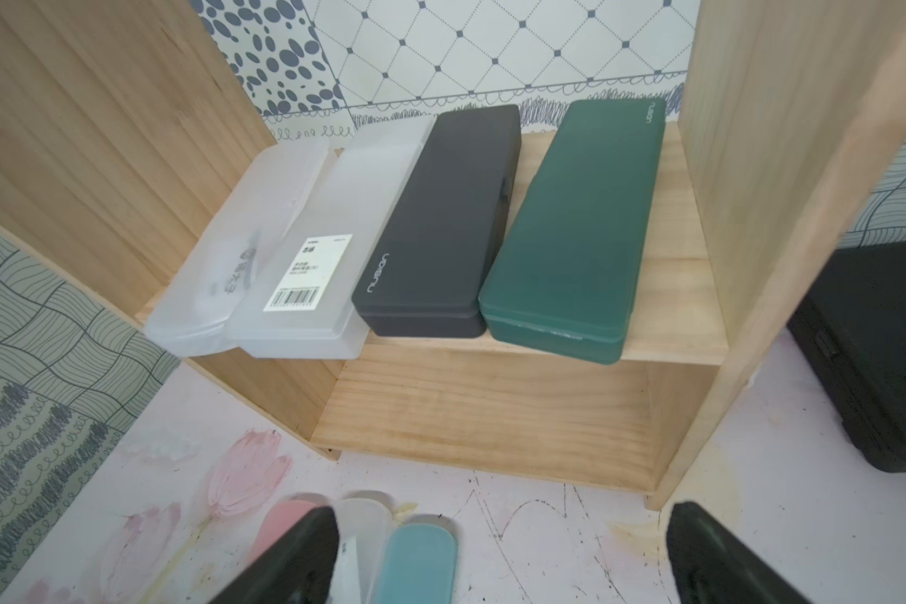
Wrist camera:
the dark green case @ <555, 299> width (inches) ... 3
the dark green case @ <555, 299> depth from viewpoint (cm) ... 17
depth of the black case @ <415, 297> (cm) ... 18
